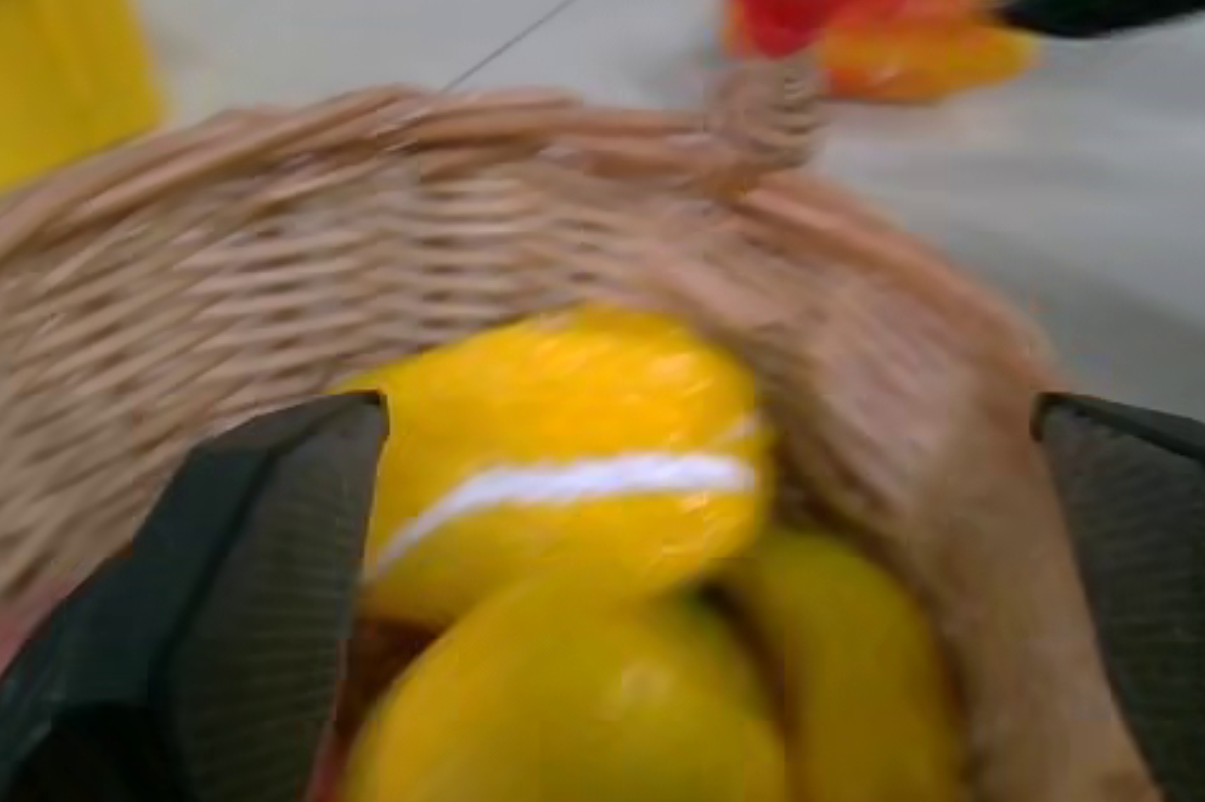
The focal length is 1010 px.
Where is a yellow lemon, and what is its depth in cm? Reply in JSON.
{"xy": [566, 793], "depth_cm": 13.9}
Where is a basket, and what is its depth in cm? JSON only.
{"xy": [14, 390], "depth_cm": 18.2}
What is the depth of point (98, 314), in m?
0.189
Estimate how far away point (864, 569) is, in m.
0.185
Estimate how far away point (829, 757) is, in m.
0.160
